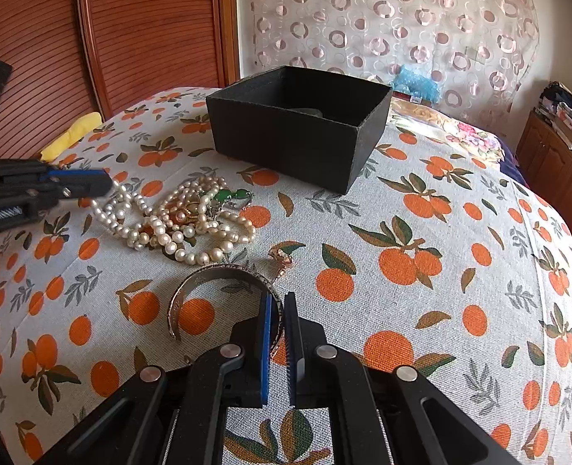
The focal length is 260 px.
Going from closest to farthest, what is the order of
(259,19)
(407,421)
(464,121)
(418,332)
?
(407,421)
(418,332)
(464,121)
(259,19)

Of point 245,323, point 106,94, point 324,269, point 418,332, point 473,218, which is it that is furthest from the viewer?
point 106,94

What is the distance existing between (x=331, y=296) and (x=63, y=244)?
21.3cm

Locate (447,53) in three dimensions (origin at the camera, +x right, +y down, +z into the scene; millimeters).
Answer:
(1188, -1300, 1242)

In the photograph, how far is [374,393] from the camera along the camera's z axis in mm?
67

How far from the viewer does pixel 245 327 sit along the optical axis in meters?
0.094

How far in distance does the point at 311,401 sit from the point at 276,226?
0.377 feet

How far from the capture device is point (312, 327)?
3.76 inches

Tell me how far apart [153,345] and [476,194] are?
11.17 inches

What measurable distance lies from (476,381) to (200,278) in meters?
0.169

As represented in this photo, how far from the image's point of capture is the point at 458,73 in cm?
128.9

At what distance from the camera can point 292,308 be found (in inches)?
4.20

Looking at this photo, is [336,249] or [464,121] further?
[464,121]

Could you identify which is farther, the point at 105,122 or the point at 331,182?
the point at 105,122

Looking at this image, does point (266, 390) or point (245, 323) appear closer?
point (266, 390)

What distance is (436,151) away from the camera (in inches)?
9.41

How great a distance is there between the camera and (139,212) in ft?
0.573

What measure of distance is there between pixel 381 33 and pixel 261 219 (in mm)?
2030

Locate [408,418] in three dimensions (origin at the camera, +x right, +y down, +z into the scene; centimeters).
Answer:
(3.4, 5.1, 5.1)

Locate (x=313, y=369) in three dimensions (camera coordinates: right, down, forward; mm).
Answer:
(9, 45, 76)

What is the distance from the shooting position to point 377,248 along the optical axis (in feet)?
0.508

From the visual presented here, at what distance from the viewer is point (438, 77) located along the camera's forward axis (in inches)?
55.55

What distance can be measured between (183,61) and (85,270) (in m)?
1.160
